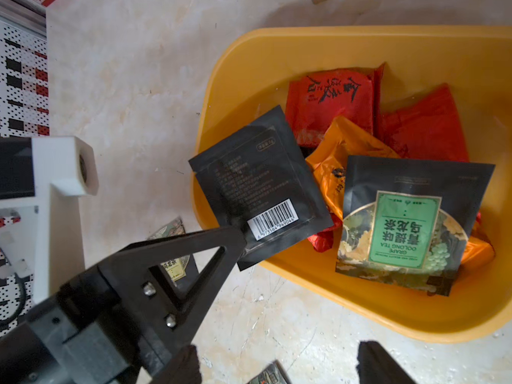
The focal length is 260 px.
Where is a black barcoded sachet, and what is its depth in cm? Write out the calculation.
Position in the image: (256, 191)
Opposite edges: (212, 211), (307, 165)
Size in the image = √((307 − 212)² + (211 − 165)²) = 106 px
Actual size ≈ 8.0 cm
Depth = focal length × actual size ÷ size in the image = 260 × 8.0 ÷ 106 = 19.6 cm
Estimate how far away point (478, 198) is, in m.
0.155
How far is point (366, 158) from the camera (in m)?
0.167
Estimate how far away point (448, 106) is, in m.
0.179
